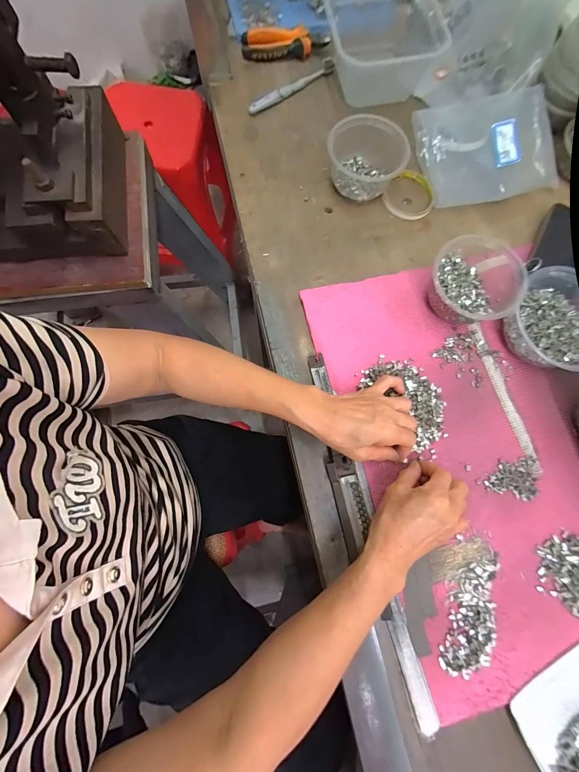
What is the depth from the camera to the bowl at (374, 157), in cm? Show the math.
Edges: (366, 113), (366, 201)
Physical span across the line of sight ≈ 13.3 cm
Apparent span = 201 - 113 = 88 px
Focal length ≈ 300 px
Distance = focal length × physical span / apparent span = 300 × 13.3 / 88 = 45.3 cm
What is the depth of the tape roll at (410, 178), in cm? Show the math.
Edges: (407, 169), (408, 221)
Physical span across the line of sight ≈ 8.2 cm
Apparent span = √((408 - 407)² + (221 - 169)²) = 52 px
Distance = focal length × physical span / apparent span = 300 × 8.2 / 52 = 47.3 cm
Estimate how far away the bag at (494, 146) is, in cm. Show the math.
Edges: (417, 161), (551, 133)
Physical span across the line of sight ≈ 21.8 cm
Apparent span = √((551 - 417)² + (161 - 133)²) = 137 px
Distance = focal length × physical span / apparent span = 300 × 21.8 / 137 = 47.7 cm
